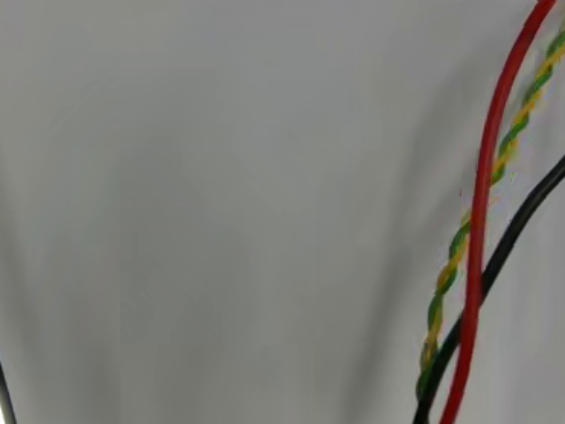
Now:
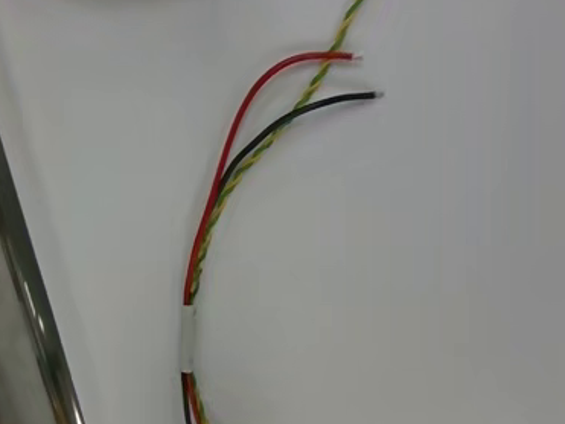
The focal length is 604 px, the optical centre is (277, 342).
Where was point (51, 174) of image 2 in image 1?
[14, 155]
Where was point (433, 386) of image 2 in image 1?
out of view
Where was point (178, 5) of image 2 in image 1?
out of view
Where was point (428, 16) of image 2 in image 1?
out of view
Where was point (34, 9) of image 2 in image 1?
out of view
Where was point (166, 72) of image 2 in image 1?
out of view
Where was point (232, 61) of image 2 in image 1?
out of view
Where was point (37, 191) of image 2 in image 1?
out of view
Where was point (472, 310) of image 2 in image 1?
out of view
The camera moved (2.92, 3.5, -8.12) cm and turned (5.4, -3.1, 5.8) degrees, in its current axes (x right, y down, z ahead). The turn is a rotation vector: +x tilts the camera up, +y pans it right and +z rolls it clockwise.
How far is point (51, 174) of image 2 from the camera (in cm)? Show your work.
Same point in image 1: (14, 155)
Lens distortion: small
With the camera's turn undone = (14, 155) rotated by (-5.4, 3.1, -5.8) degrees = (43, 244)
Parallax in y = 244 - 174 = 70 px
Pixels from centre = 244 - 342 = -98 px
Depth = (focal length * move down - pixels from centre * move ahead) / parallax = (604 * 3.5 - (-98) * (-8.12)) / 70 = (2114 - 795.76) / 70 = 1318.24 / 70 = 18.8 cm
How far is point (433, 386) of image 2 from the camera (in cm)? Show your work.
Same point in image 1: out of view, so can't triangulate
Depth: about 20.6 cm
